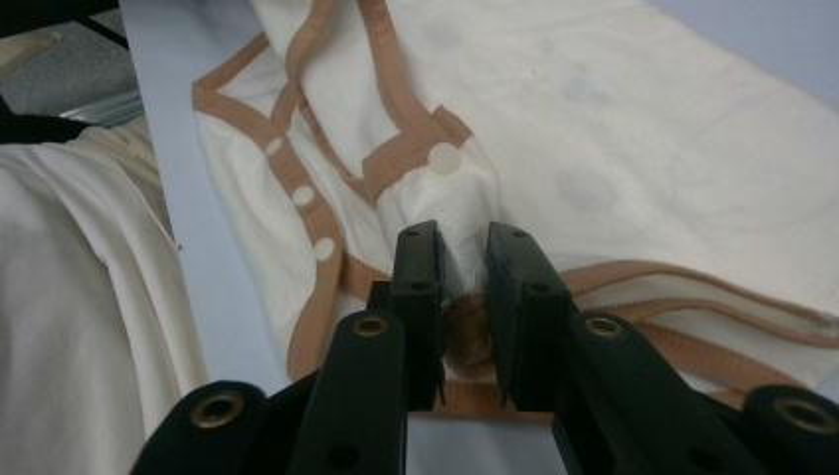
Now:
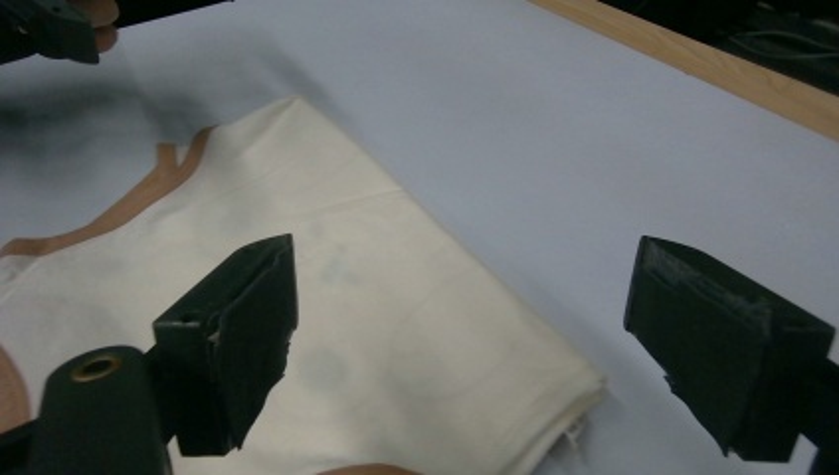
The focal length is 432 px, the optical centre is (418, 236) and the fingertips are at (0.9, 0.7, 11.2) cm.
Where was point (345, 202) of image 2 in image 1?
[574, 20]
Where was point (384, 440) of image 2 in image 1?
[684, 264]
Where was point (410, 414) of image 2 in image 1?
[712, 243]
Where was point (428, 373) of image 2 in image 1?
[725, 202]
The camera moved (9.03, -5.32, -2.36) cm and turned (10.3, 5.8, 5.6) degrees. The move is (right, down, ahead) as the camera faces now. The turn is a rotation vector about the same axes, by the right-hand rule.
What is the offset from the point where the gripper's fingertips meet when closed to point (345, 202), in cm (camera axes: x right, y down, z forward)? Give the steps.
In image 1: (574, 20)
Lens distortion: small
Without the rotation = (574, 20) rotated by (-10.3, -5.8, -5.6) degrees = (501, 104)
Parallax in x = 501 - 345 = 156 px
Pixels from centre = 501 - 418 = 83 px
Depth = (focal length · move right - pixels from centre · move ahead) / parallax = (432 · 9.03 - 83 · (-2.36)) / 156 = (3900.96 - (-195.88)) / 156 = 4096.84 / 156 = 26.3 cm
Right of the camera = (x - centre x) · depth / focal length = (345 - 418) · 26.3 / 432 = -4.4 cm
Down from the camera = (y - centre y) · depth / focal length = (202 - 236) · 26.3 / 432 = -2.1 cm
Offset = (right, down, depth) - fingertips = (-4.4, -2.1, 26.3) - (0.9, 0.7, 11.2) = (-5.3, -2.8, 15.1) cm
Would the fingertips close on that exact spot? no
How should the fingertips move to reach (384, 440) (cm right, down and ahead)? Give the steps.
In image 1: (684, 264)
Lens distortion: small
Without the rotation = (684, 264) rotated by (-10.3, -5.8, -5.6) degrees = (637, 316)
Parallax in x = 637 - 384 = 253 px
Pixels from centre = 637 - 418 = 219 px
Depth = (focal length · move right - pixels from centre · move ahead) / parallax = (432 · 9.03 - 219 · (-2.36)) / 253 = (3900.96 - (-516.84)) / 253 = 4417.8 / 253 = 17.5 cm
Right of the camera = (x - centre x) · depth / focal length = (384 - 418) · 17.5 / 432 = -1.4 cm
Down from the camera = (y - centre y) · depth / focal length = (440 - 236) · 17.5 / 432 = 8.3 cm
Offset = (right, down, depth) - fingertips = (-1.4, 8.3, 17.5) - (0.9, 0.7, 11.2) = (-2.3, 7.6, 6.3) cm
Would the fingertips close on that exact spot? no
